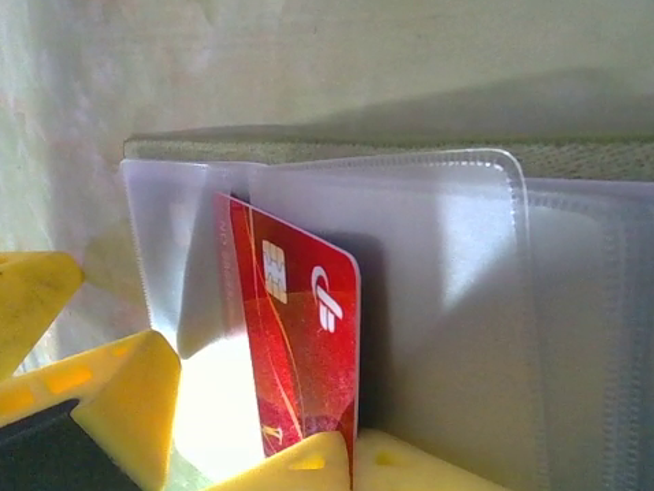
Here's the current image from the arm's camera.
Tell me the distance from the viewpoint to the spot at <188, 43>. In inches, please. Around 4.9 in.
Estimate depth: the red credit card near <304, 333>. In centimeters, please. Around 11.0 cm.
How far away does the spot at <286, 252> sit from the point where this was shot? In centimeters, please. Around 11.0 cm.
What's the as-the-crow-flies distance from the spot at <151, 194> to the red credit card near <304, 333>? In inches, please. Around 2.9 in.
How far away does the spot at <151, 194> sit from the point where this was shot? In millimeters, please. Around 157 mm.
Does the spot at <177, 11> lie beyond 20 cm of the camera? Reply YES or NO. NO.
